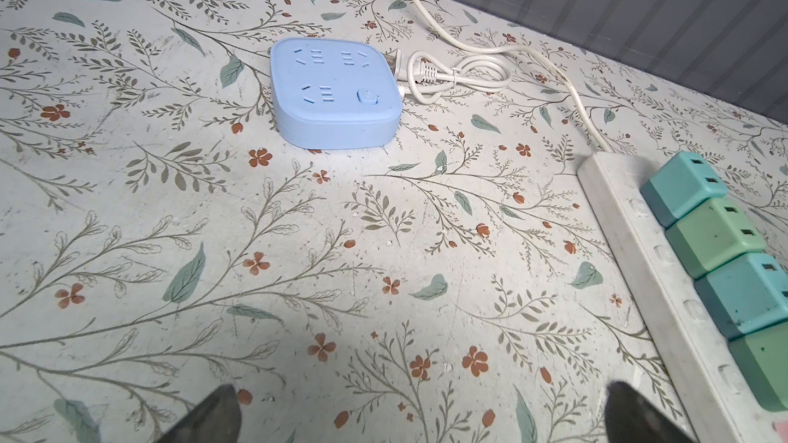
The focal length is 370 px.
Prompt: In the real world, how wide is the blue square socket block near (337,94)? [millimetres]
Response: I'd put it at 98 mm.

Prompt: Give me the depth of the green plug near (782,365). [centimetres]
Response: 22.3 cm from the camera.

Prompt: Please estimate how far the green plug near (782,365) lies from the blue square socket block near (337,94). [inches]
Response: Just about 13.2 in.

